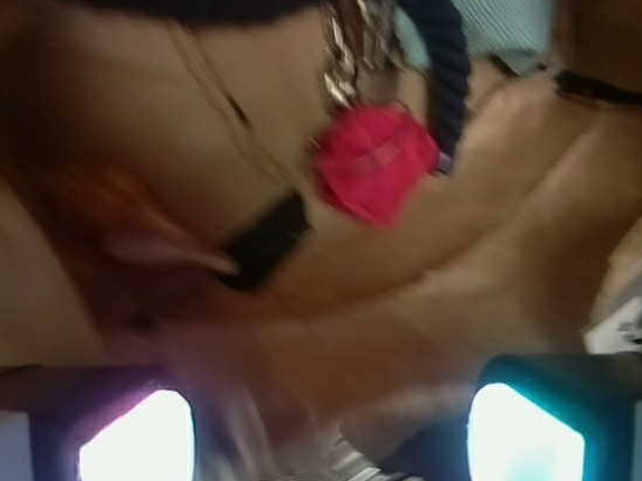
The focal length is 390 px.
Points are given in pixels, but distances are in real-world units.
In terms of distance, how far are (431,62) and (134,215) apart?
0.152m

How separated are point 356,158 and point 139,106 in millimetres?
90

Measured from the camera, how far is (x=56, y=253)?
0.164 m

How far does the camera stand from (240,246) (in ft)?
0.622

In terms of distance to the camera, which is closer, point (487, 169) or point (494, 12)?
point (494, 12)

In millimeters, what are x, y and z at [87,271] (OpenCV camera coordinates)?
(-107, 14, 173)

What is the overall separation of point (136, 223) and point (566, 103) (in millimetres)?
209

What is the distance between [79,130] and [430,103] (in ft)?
0.526

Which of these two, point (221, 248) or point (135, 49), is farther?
point (221, 248)

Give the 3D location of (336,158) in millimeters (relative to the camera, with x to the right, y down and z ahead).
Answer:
(6, -33, 157)

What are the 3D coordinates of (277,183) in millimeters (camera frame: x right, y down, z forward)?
(-21, -27, 185)

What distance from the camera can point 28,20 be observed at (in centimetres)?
12.9

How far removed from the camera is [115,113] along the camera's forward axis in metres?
0.152

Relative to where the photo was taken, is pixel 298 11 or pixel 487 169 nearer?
pixel 298 11

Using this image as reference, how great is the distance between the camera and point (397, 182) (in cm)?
16.2

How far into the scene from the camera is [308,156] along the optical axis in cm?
18.8

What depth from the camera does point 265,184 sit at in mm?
183

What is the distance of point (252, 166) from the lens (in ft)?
0.585

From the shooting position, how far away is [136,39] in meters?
0.145

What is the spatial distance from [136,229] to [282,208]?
6.6cm

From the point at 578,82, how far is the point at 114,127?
0.212m
